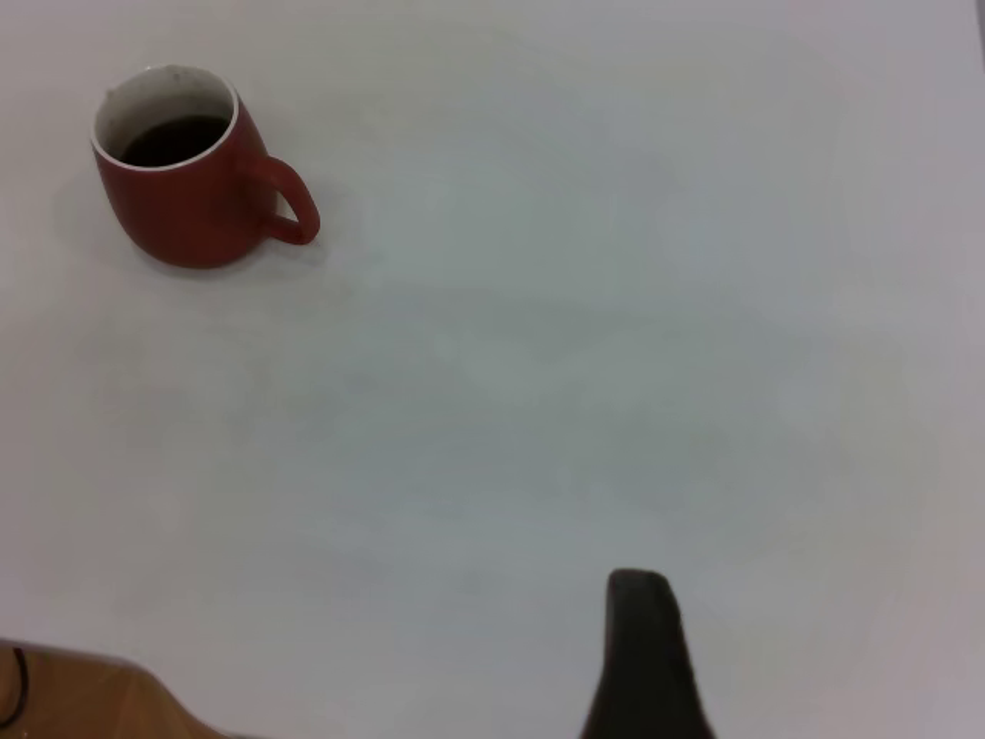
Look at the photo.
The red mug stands 0.083 metres high.
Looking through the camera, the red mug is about 0.521 metres away.
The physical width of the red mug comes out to 0.090 metres.
